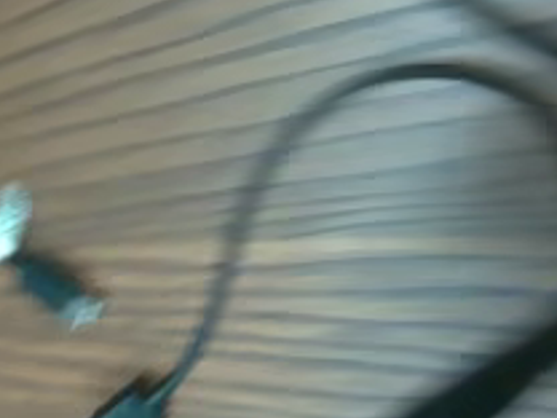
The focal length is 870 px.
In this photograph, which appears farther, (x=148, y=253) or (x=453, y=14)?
(x=148, y=253)

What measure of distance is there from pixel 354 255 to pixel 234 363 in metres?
0.05

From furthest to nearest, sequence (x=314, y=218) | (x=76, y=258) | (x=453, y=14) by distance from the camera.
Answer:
(x=76, y=258) > (x=314, y=218) > (x=453, y=14)

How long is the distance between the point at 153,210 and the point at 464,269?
84mm

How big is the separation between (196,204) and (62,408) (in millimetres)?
89

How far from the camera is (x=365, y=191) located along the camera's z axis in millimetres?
226

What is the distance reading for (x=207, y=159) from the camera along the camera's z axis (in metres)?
0.24

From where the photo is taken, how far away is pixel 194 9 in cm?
22.7

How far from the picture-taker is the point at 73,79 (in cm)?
24.4

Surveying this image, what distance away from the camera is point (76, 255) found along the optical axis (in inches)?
10.20

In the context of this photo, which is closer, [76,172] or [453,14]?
[453,14]

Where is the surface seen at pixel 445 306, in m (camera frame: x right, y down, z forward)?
(0.040, 0.025, 0.228)

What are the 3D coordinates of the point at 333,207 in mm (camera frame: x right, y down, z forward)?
(13, 0, 230)

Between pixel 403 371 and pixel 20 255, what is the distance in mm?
120

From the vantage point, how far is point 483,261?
0.728ft

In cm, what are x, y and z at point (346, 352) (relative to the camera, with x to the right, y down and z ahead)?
(1.7, 3.9, 23.9)

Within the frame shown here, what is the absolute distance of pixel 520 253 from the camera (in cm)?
21.9

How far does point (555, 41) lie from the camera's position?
0.670ft

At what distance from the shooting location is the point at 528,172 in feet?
0.70

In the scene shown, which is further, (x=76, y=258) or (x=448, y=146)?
(x=76, y=258)

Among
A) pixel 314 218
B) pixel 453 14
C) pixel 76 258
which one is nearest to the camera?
pixel 453 14

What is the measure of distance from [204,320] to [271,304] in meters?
0.02

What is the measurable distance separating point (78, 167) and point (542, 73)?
124mm
